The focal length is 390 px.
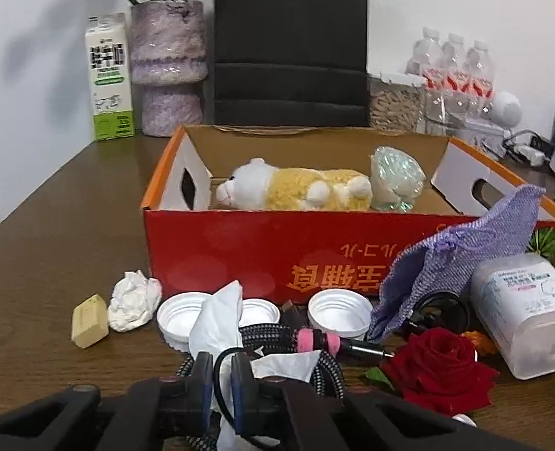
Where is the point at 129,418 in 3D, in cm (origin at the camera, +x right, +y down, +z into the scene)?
(-3.1, 4.1, 7.1)

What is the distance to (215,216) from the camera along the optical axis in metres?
0.217

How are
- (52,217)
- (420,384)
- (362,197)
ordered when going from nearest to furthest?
1. (420,384)
2. (362,197)
3. (52,217)

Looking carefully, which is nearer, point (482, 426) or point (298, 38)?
point (482, 426)

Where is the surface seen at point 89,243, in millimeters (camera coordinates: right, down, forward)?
(-168, 14, 323)

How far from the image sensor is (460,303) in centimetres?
24.7

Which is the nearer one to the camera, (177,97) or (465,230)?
(465,230)

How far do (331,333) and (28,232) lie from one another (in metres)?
0.314

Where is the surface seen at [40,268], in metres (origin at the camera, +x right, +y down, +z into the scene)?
(-0.197, 0.033, 0.283)

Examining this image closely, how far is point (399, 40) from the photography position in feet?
2.299

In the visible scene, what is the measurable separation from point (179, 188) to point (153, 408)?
24.0 cm

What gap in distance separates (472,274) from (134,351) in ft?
0.745

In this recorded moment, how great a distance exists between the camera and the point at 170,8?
21.29 inches

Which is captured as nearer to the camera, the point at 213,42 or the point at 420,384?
the point at 420,384

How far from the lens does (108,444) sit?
2.37 inches

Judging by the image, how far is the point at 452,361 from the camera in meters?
0.177

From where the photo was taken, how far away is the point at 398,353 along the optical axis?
0.188m

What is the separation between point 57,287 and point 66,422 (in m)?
0.233

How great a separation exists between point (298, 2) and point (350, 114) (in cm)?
20.8

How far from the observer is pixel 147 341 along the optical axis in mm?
221

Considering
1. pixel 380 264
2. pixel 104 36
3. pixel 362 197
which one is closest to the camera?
pixel 380 264

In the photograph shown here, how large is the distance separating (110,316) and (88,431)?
0.166 meters

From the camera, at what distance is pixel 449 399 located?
0.547ft
